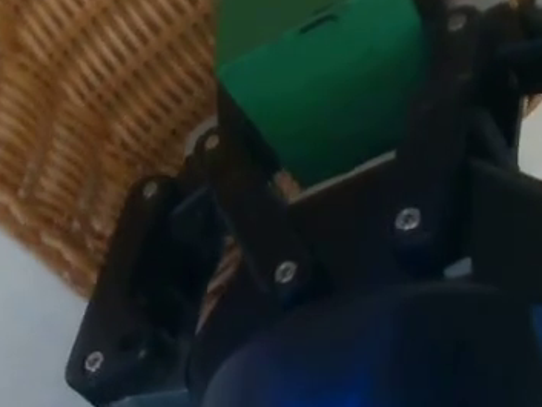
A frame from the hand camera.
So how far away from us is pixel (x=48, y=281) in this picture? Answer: around 0.397 metres
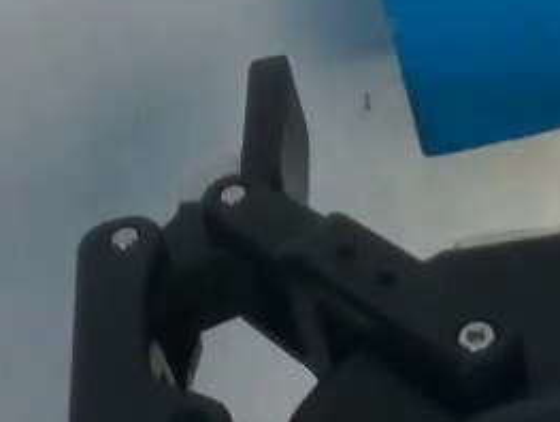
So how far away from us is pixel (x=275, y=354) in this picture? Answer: around 0.374 metres
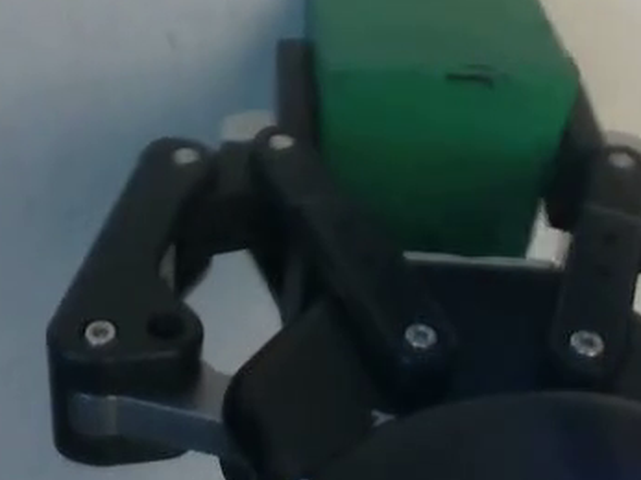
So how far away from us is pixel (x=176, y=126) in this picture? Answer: around 0.283 metres
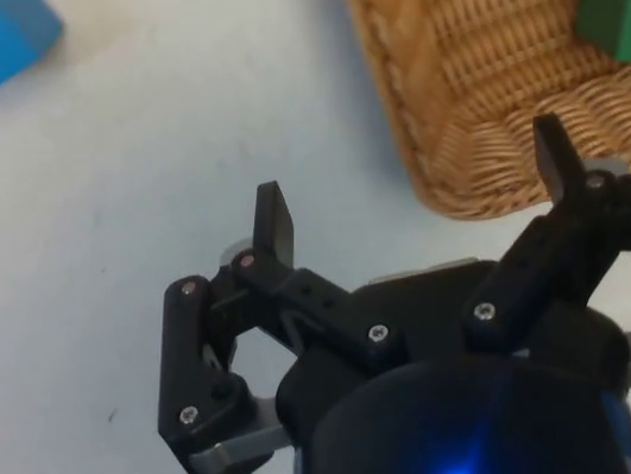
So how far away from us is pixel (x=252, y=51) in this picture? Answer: around 0.384 metres
